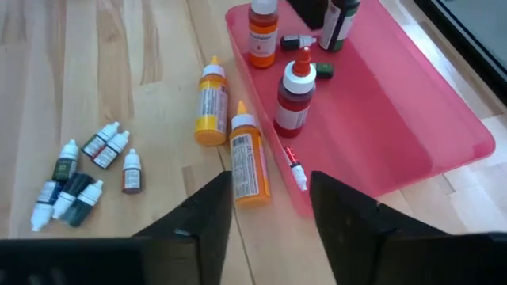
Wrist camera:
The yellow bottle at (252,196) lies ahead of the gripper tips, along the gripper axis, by 4.3 inches.
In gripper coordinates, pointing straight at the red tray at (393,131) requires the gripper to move down.
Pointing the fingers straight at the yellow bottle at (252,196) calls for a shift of 0.4 inches to the left and 2.9 inches down.
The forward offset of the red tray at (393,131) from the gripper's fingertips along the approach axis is 7.6 inches.
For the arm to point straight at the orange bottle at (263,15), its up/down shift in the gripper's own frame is 3.4 inches up.
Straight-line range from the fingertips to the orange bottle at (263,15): 8.9 inches.
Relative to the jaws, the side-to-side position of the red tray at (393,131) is 6.1 inches to the right.
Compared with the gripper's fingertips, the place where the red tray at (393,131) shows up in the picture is higher.
